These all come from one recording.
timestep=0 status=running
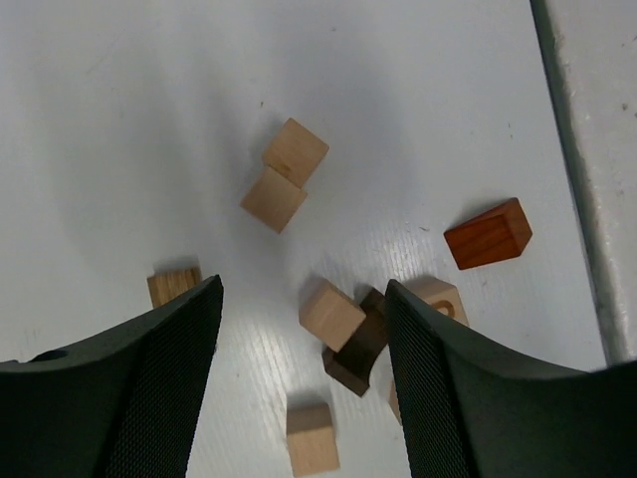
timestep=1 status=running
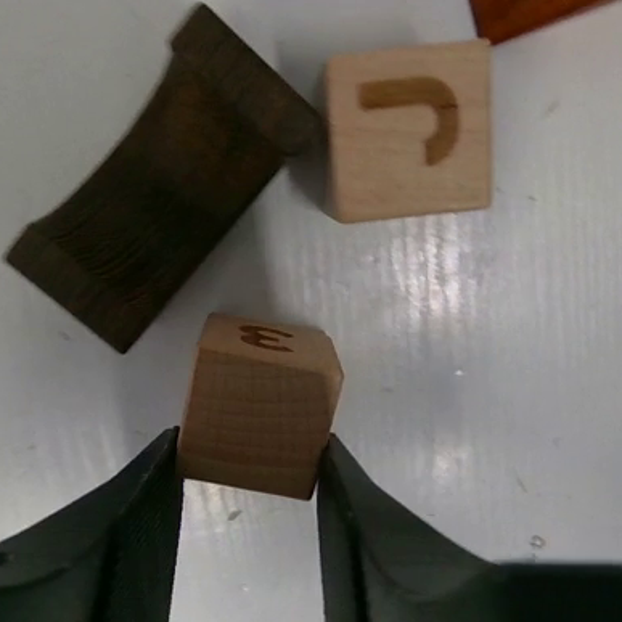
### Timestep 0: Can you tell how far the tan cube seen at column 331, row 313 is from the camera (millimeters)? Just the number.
237

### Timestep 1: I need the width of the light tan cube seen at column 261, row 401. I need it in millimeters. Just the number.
29

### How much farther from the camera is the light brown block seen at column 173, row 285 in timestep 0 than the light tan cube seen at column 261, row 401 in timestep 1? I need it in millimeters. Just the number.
119

